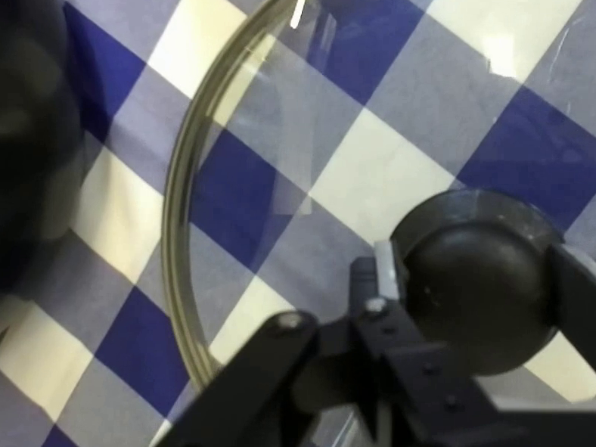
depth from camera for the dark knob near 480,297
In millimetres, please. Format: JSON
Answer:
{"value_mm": 153}
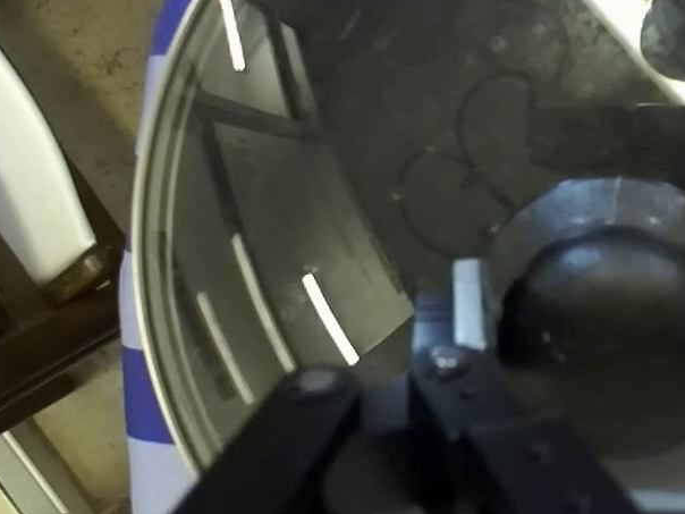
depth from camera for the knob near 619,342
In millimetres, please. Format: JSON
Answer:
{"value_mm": 154}
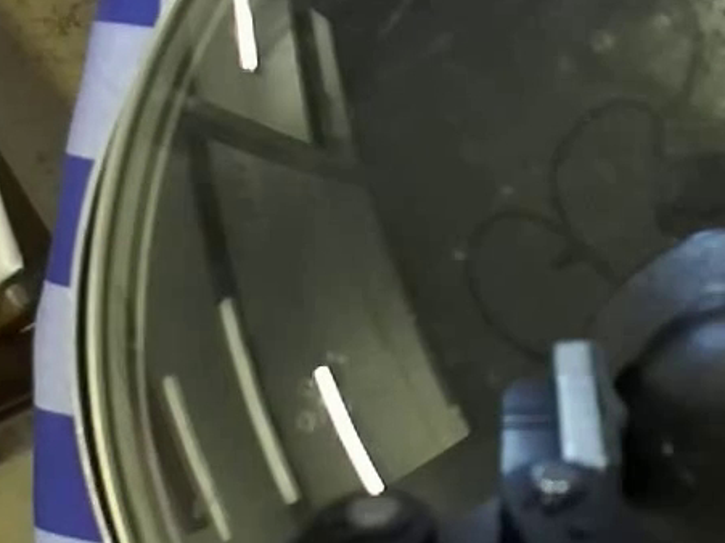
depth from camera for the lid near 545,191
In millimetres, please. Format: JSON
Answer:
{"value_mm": 204}
